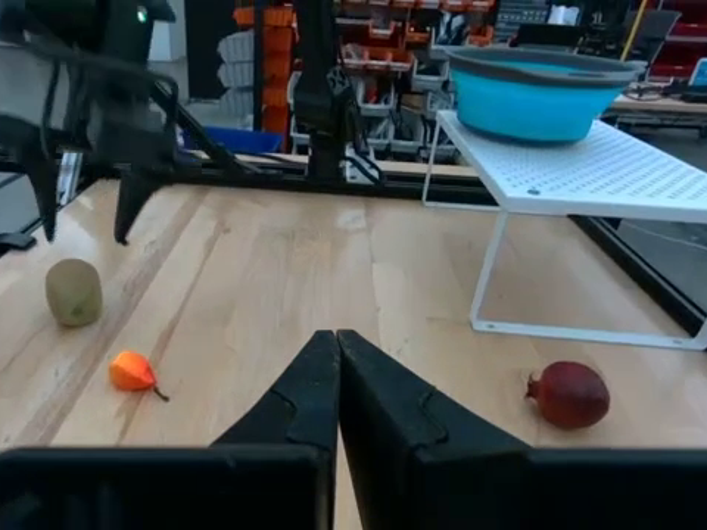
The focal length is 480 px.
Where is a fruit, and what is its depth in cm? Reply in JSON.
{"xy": [567, 390], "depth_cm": 33.4}
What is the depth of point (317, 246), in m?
0.587
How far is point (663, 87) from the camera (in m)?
2.175
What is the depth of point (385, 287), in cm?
51.1
